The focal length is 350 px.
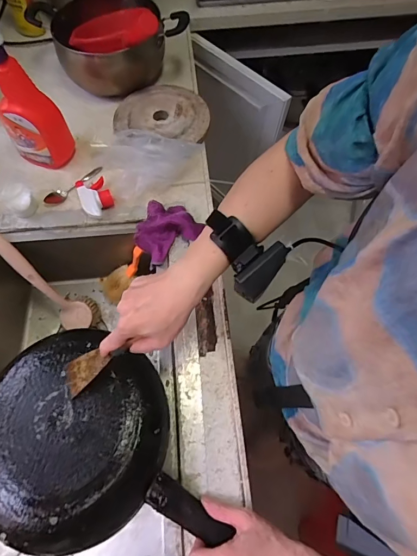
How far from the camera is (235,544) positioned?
44.1 cm

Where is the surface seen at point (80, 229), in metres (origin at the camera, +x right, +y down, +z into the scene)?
(-0.240, -0.094, 0.638)

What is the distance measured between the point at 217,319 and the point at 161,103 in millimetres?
486

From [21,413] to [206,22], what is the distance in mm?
1088

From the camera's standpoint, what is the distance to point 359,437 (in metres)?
0.33

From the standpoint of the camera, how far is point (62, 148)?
641 millimetres

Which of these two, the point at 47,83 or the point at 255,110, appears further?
the point at 255,110

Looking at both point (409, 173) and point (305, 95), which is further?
point (305, 95)

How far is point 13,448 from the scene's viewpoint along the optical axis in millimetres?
447

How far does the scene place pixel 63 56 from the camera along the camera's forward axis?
0.69m

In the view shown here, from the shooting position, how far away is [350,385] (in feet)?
1.05

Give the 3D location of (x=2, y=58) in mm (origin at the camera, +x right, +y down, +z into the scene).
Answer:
(-327, -349, 494)

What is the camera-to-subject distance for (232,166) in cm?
140.2

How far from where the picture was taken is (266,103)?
953 mm

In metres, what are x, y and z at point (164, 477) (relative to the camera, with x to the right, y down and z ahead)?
(-0.057, 0.240, 0.475)

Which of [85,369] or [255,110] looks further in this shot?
[255,110]

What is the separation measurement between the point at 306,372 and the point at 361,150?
0.21 metres

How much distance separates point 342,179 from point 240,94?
82.3 centimetres

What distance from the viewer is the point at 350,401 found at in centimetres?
32.8

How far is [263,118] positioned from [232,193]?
0.77m

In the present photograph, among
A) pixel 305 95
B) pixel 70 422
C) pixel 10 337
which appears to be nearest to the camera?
pixel 70 422

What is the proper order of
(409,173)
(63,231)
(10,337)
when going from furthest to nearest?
(10,337)
(63,231)
(409,173)

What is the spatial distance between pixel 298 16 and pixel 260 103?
1.026ft
